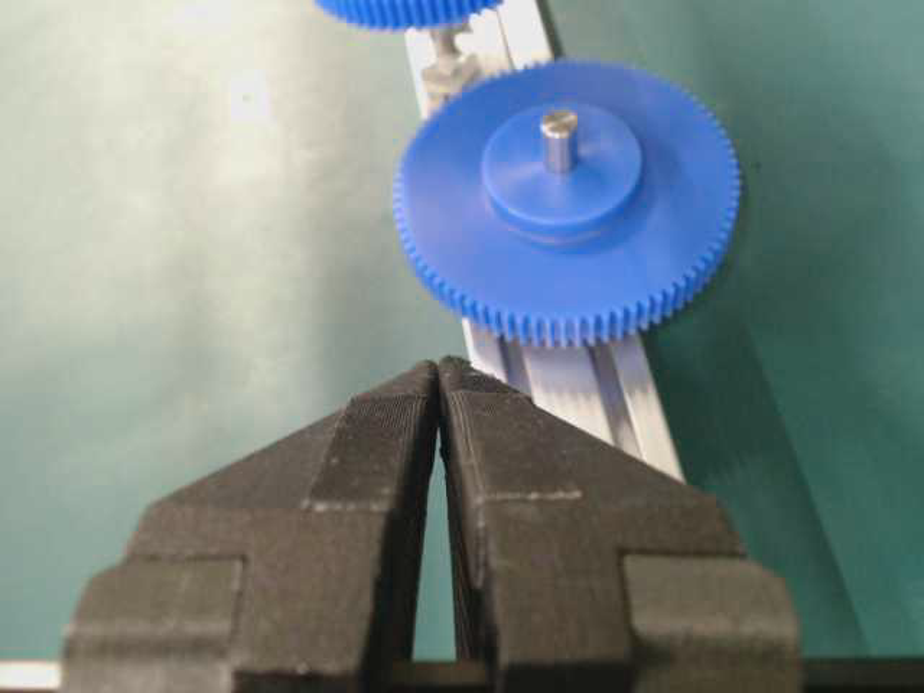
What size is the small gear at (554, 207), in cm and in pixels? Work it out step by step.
Actual size ≈ 11.7 cm
Endpoints: (403, 245), (736, 162)
Size in pixels = √((736 − 403)² + (245 − 162)²) = 343 px
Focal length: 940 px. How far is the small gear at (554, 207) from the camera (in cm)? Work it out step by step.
Distance from the camera = focal length × actual size ÷ size in pixels = 940 × 11.7 ÷ 343 = 32.1 cm
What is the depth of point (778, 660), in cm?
7.0
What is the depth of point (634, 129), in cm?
33.2
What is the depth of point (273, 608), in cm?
7.2
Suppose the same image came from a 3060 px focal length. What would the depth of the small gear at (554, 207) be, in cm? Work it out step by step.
Distance from the camera = focal length × actual size ÷ size in pixels = 3060 × 11.7 ÷ 343 = 104.4 cm
